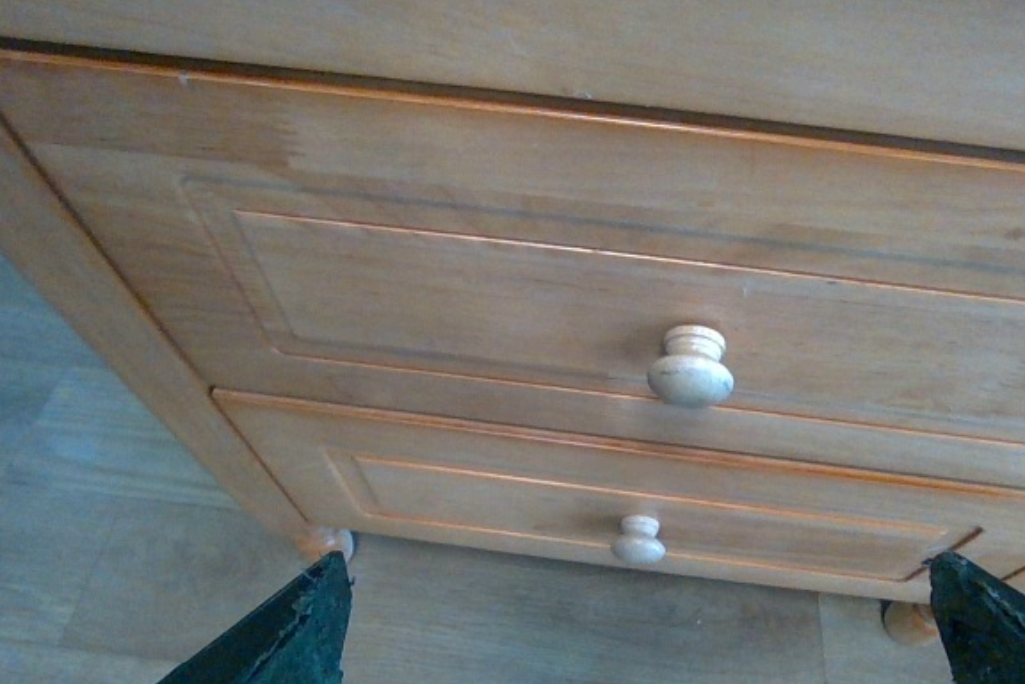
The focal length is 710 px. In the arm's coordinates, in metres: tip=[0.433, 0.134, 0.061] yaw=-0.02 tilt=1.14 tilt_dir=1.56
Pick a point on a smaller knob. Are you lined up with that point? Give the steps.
Smaller knob: at (639, 542)
Where the gripper would land if it went straight down: below the picture
Offset right in the picture ~ 0.024 m
Offset up in the picture ~ 0.103 m
Picture right, in the arm's axes = (cos(yaw), sin(yaw)) = (cos(-0.02), sin(-0.02)) = (1.000, -0.020)
Picture up, in the arm's axes = (-sin(yaw), cos(yaw)) = (0.020, 1.000)
Move = offset right * picture right + offset up * picture up = 0.024 * (1.000, -0.020) + 0.103 * (0.020, 1.000) = (0.026, 0.103) m
New position = tip + move = (0.433, 0.134) + (0.026, 0.103) = (0.459, 0.237) m
Length of the move = sqrt(0.026**2 + 0.103**2) = 0.106 m
Lined up (within 0.02 m)? 0.106 >= 0.02, so no
